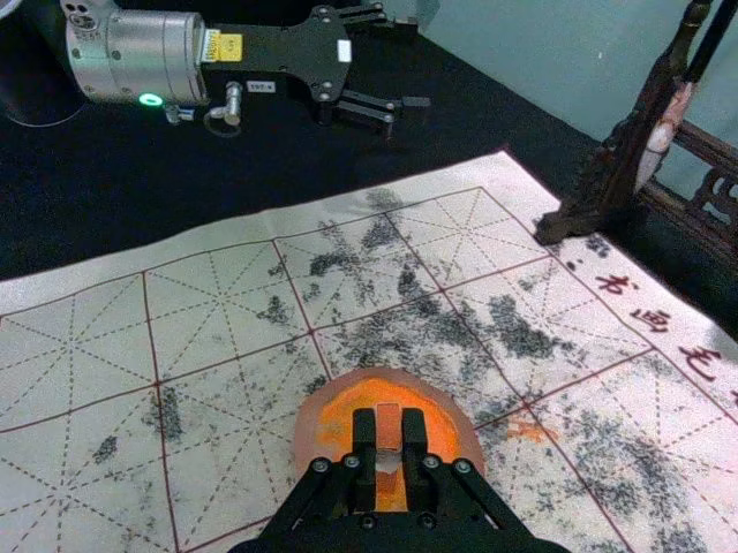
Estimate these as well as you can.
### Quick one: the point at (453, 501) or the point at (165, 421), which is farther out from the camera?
The point at (165, 421) is the farther one.

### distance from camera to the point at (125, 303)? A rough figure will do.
I'd estimate 0.32 meters.

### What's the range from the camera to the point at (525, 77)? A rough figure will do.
It's 0.54 meters away.

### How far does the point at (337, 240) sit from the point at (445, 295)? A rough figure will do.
Roughly 0.10 meters.

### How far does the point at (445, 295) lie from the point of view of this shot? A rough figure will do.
Somewhere near 0.32 meters.

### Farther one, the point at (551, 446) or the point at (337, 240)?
The farther one is the point at (337, 240).

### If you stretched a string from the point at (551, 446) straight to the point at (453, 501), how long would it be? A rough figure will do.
The distance is about 0.15 meters.

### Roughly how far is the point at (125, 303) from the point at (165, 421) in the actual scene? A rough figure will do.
roughly 0.10 meters

